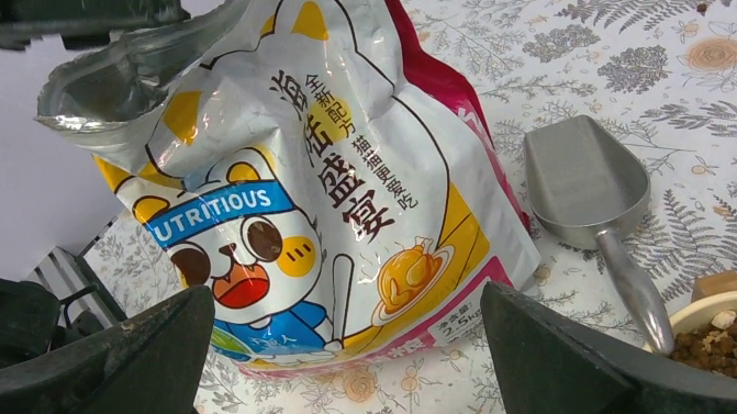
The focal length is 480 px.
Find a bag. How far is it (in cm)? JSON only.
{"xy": [285, 136], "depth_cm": 22.4}
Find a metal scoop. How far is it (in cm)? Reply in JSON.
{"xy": [585, 175], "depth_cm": 37.8}
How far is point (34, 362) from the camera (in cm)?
8.8
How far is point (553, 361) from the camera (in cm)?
9.9
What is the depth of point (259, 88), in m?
0.22
